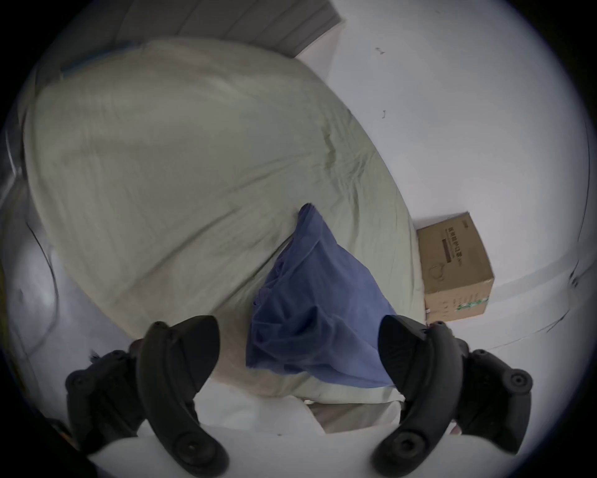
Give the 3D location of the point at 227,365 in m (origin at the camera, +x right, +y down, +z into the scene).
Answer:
(-0.053, 0.093, 0.103)

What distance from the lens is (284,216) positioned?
0.20 meters

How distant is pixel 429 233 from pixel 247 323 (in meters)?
1.47

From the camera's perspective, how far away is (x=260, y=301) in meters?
0.14

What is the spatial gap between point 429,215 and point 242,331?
148.1cm

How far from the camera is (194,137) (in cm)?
13.9

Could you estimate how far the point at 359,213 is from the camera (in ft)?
1.19

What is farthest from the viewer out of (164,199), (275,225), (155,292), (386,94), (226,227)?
(386,94)

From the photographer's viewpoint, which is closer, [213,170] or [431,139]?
[213,170]

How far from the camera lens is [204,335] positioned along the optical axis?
7.4 cm

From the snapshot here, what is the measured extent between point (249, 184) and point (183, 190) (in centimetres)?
7.0

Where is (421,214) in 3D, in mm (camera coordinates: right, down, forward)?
(948, -193, 1150)

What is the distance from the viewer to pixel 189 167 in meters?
0.13

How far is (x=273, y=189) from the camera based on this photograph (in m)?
0.20

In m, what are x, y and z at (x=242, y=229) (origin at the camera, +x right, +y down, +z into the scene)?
(-0.050, -0.009, 0.151)

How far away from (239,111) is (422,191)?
1.27m

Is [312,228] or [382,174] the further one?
[382,174]

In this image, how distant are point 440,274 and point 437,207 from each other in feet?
1.70

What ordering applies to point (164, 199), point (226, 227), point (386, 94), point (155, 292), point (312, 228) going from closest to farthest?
point (155, 292) → point (164, 199) → point (226, 227) → point (312, 228) → point (386, 94)

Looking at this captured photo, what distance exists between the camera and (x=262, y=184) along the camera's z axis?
0.19m

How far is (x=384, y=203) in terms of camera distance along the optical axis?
0.57m

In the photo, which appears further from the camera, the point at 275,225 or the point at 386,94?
the point at 386,94

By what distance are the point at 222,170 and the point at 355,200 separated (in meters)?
0.29
